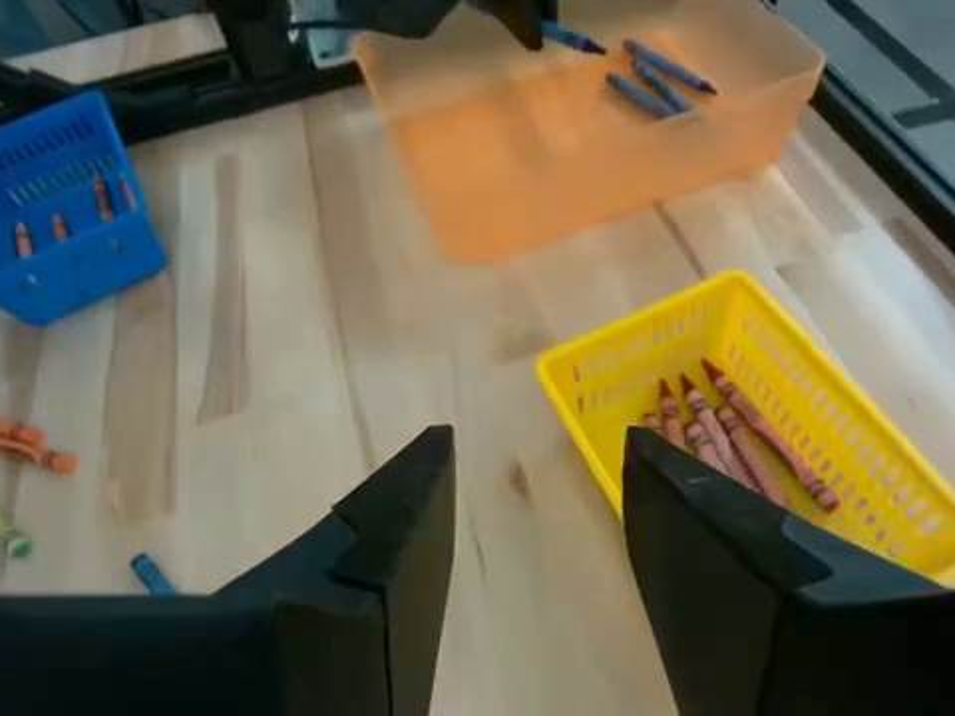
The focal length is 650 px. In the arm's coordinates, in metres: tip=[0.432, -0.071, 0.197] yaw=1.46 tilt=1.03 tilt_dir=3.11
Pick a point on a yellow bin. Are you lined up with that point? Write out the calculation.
Yellow bin: pixel (892, 522)
Spot straight below the gripper: (578, 692)
Gap right in the picture ≈ 0.133 m
Gap up in the picture ≈ 0.056 m
Picture right, in the arm's axes = (cos(yaw), sin(yaw)) = (cos(1.46), sin(1.46)) = (0.111, 0.994)
Picture up, in the arm's axes = (-sin(yaw), cos(yaw)) = (-0.994, 0.111)
Move = gap right × picture right + gap up × picture up = 0.133 × (0.111, 0.994) + 0.056 × (-0.994, 0.111) = (-0.041, 0.138) m
Target = tip + move = (0.432, -0.071) + (-0.041, 0.138) = (0.391, 0.067) m
Distance to move = √((-0.041)² + 0.138²) = 0.144 m
Lined up (within 0.02 m)? 0.144 ≥ 0.02, so no
